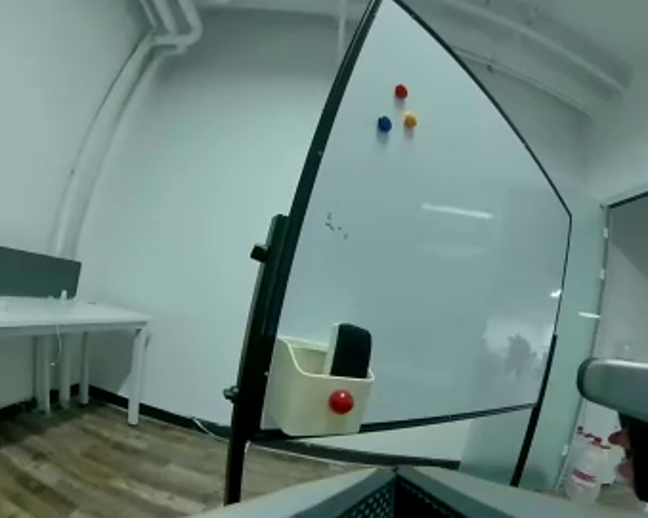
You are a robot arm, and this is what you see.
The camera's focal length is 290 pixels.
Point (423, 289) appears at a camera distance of 55.5 centimeters.
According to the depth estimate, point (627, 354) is 148.5 centimeters from the camera.
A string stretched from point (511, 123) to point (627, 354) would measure 234.2 centimeters.
